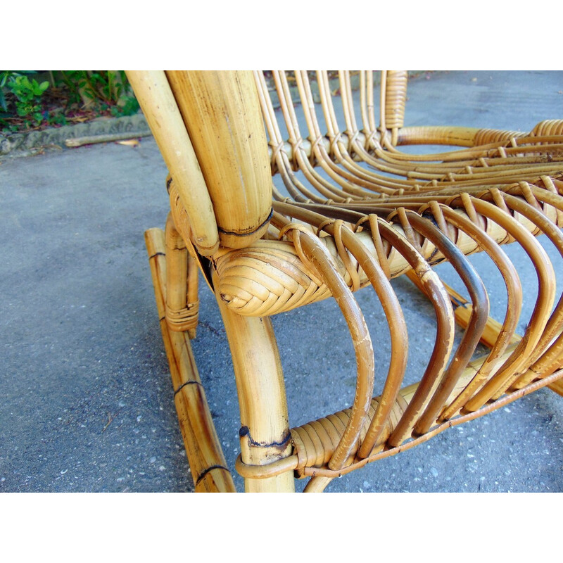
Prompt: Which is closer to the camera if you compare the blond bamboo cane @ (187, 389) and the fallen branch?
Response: the blond bamboo cane

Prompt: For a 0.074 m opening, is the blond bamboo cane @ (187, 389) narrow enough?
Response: yes

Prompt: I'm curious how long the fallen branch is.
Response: approximately 0.30 m

